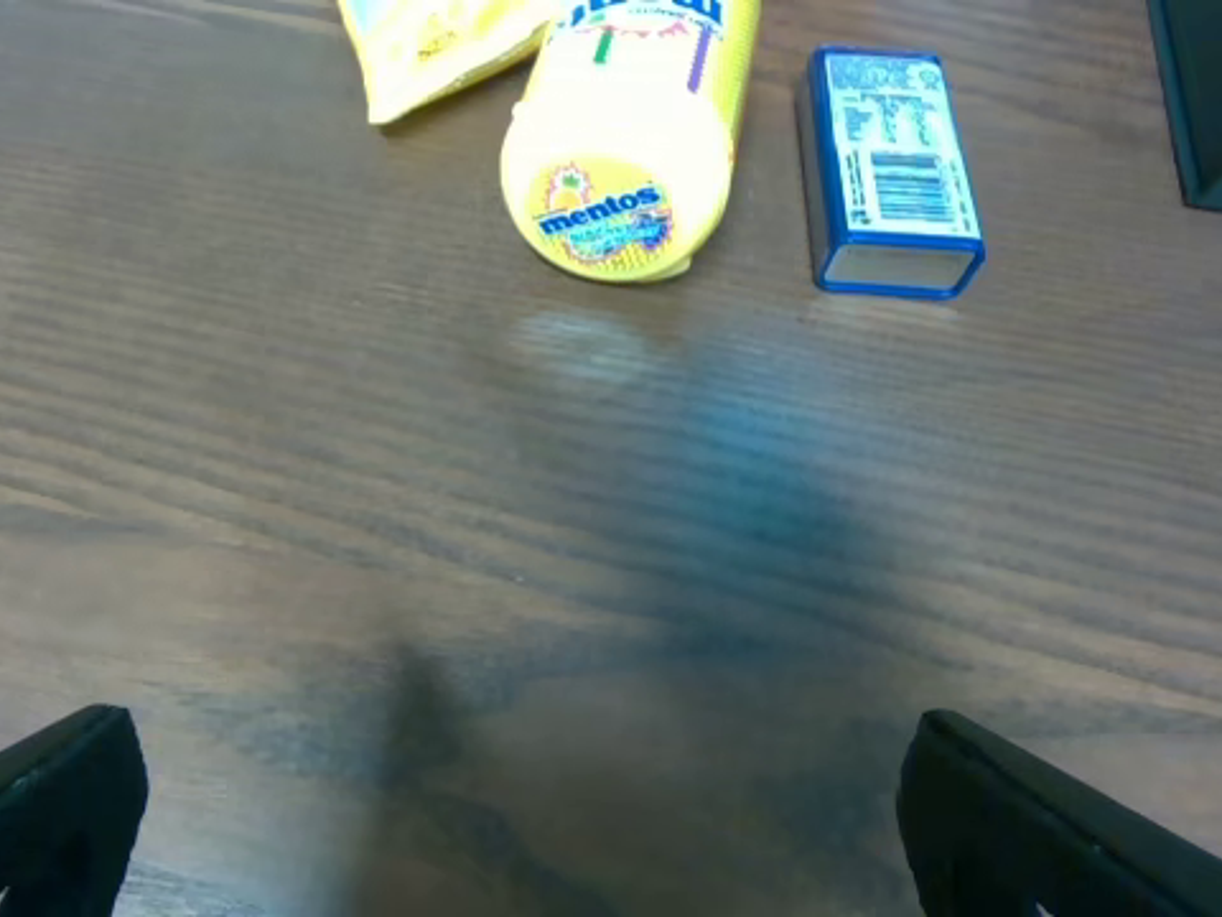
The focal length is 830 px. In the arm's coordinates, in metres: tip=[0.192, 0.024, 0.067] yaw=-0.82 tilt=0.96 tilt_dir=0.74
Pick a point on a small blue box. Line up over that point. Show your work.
Small blue box: pixel (892, 174)
Where the gripper would land: (505, 822)
Error right in the image ≈ 0.101 m
Error up in the image ≈ 0.156 m
Image right, in the arm's axes = (cos(yaw), sin(yaw)) = (cos(-0.82), sin(-0.82)) = (0.682, -0.731)
Image up, in the arm's axes = (-sin(yaw), cos(yaw)) = (0.731, 0.682)
Move = error right · image right + error up · image up = 0.101 · (0.682, -0.731) + 0.156 · (0.731, 0.682) = (0.183, 0.033) m
Target = tip + move = (0.192, 0.024) + (0.183, 0.033) = (0.375, 0.057) m
Distance to move = √(0.183² + 0.033²) = 0.186 m
Lined up already (within 0.02 m)? 0.186 ≥ 0.02, so no
